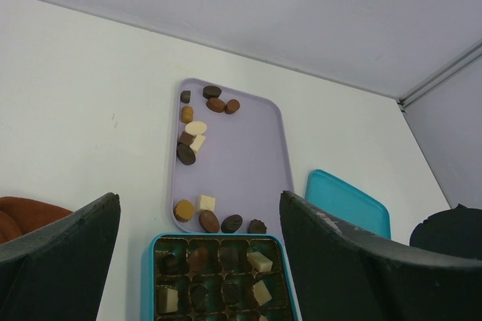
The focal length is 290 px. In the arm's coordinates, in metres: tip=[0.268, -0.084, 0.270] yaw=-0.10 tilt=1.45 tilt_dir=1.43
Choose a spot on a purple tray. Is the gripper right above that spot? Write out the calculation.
Purple tray: at (238, 173)
Going straight down, the gripper lands at: (129, 282)
Gap right in the image ≈ 0.161 m
Gap up in the image ≈ 0.183 m
Image right, in the arm's axes = (cos(yaw), sin(yaw)) = (cos(-0.10), sin(-0.10)) = (0.995, -0.100)
Image up, in the arm's axes = (-sin(yaw), cos(yaw)) = (0.100, 0.995)
Move = gap right · image right + gap up · image up = 0.161 · (0.995, -0.100) + 0.183 · (0.100, 0.995) = (0.178, 0.166) m
Target = tip + move = (0.268, -0.084) + (0.178, 0.166) = (0.446, 0.082) m
Length of the move = √(0.178² + 0.166²) = 0.243 m
Lined up (within 0.02 m)? 0.243 ≥ 0.02, so no
